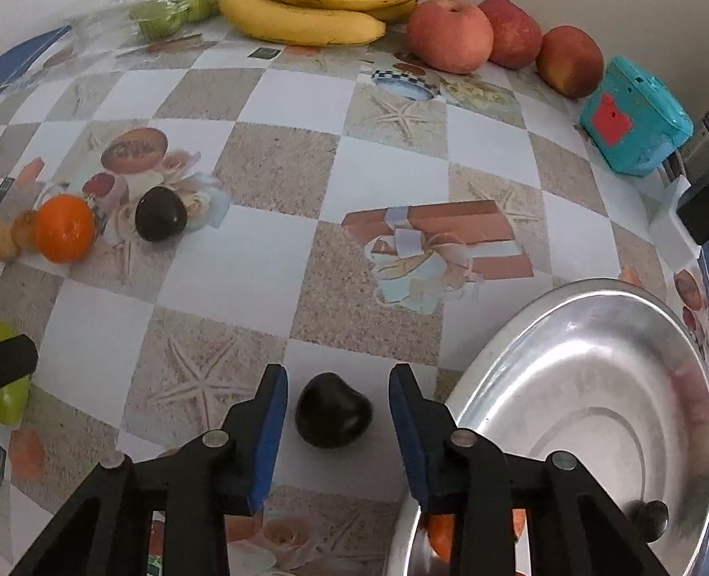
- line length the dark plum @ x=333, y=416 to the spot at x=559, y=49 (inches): 15
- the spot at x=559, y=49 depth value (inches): 9
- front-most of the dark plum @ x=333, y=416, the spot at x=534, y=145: dark plum @ x=333, y=416
